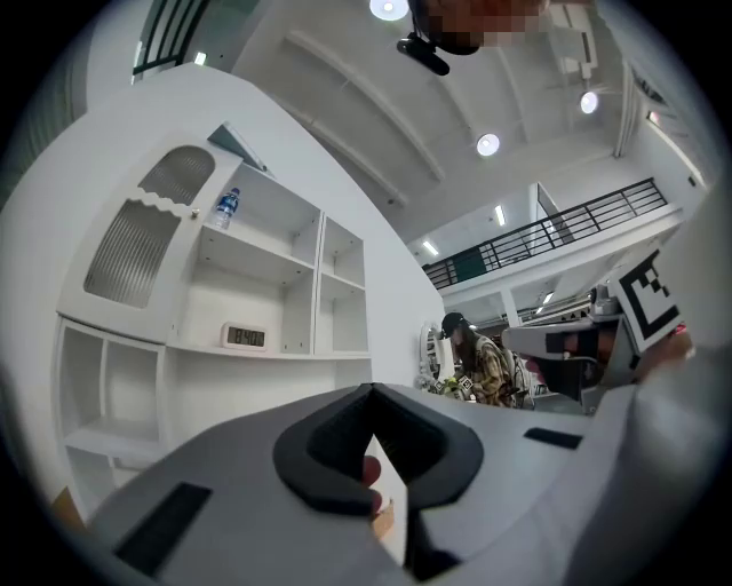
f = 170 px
(1) How far is the point at x=482, y=267 to the point at x=228, y=332? In meters, please.
Solution: 4.74 m
(2) How far is the point at x=270, y=406 from me, looking through this camera? In meters, please.
Solution: 0.57 m
(3) Which object lies further away from the lens, the point at x=482, y=267 or the point at x=228, y=332?
Solution: the point at x=482, y=267
(4) What's the distance to the point at x=253, y=377 from the camera position? In meters, please.
Solution: 0.56 m
